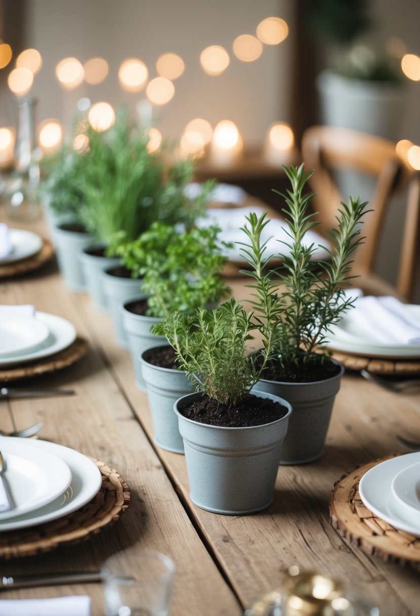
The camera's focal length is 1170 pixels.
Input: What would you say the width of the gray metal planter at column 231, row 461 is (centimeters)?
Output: 13.8 centimeters.
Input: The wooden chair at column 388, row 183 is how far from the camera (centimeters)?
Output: 246.5 centimeters.
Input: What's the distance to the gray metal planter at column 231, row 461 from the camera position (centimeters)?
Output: 118.2 centimeters.
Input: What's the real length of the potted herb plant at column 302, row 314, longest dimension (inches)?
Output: 13.0 inches.
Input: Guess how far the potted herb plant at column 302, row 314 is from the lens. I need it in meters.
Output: 1.304 meters.
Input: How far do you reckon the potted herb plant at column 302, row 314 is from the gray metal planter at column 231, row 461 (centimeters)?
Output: 20.7 centimeters.
